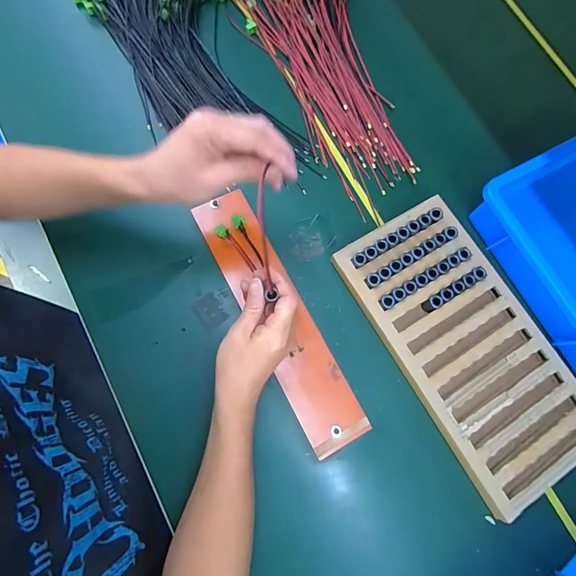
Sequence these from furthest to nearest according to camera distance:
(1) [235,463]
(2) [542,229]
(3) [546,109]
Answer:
(3) [546,109], (2) [542,229], (1) [235,463]

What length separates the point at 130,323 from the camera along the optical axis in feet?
1.401

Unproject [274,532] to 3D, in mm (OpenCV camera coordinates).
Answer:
(-14, 264, 389)

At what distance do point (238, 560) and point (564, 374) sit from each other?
41.6 centimetres

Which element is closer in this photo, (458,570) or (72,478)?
(72,478)

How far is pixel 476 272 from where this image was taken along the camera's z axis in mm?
442

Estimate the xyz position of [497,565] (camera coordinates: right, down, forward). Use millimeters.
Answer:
(231, 306, 386)

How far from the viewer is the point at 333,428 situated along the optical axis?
41.0cm

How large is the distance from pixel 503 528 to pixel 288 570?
0.242m

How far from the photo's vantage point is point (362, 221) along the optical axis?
0.485 metres

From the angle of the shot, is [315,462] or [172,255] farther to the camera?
[172,255]

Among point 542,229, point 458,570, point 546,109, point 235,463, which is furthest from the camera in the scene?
point 546,109

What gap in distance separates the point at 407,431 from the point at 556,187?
0.419 meters

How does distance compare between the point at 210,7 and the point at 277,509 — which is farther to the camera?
the point at 210,7

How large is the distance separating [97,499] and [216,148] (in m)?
0.314

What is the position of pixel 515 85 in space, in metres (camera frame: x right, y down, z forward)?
(0.387, -0.343, 0.591)

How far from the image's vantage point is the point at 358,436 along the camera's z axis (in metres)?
0.410

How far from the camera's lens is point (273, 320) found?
14.35 inches

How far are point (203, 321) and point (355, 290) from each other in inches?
7.49

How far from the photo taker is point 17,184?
0.353m

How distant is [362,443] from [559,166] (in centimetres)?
48.6

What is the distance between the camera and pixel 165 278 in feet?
1.481

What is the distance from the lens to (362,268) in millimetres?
444
